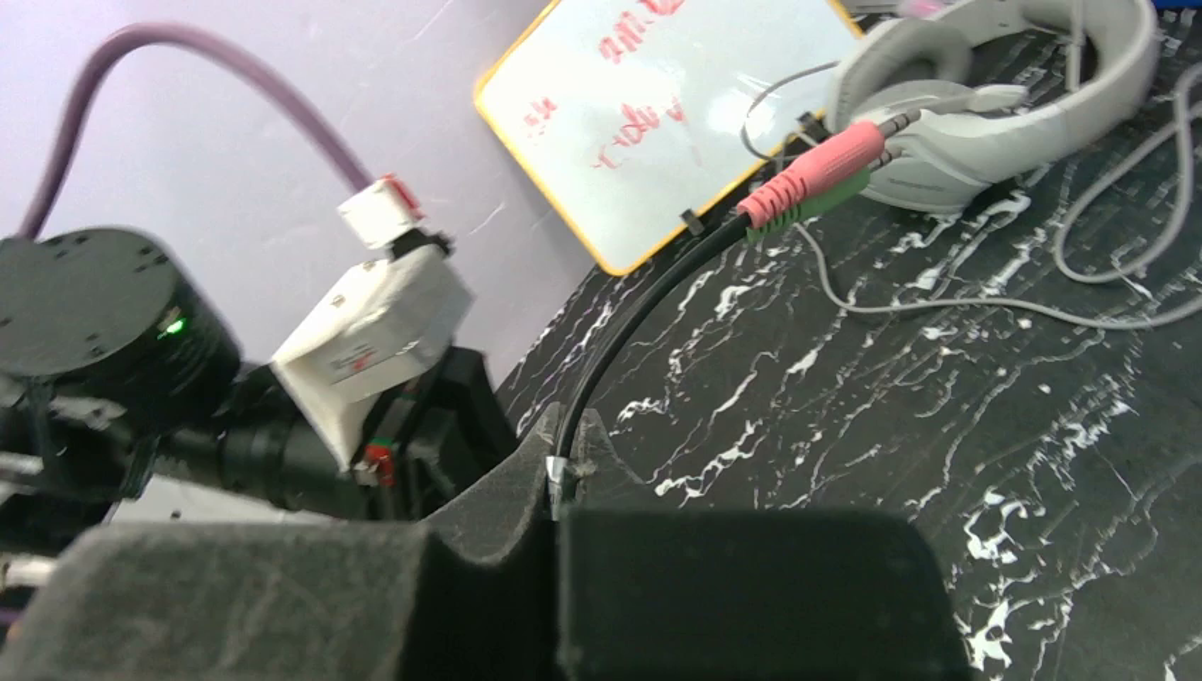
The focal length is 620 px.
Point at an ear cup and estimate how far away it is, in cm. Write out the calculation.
Pixel: (907, 41)
Edge pixels: (833, 88), (961, 35)
Apparent size = √((961 − 833)² + (88 − 35)²) = 139 px
Actual size ≈ 10.9 cm
Distance from the camera = focal length × actual size / apparent size = 620 × 10.9 / 139 = 48.6 cm
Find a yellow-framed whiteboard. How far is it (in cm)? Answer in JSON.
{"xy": [624, 84], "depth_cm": 65.4}
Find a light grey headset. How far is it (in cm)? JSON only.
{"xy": [965, 149], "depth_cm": 41.1}
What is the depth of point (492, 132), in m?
0.731
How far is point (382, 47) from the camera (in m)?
0.654
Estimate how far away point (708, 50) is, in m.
0.622
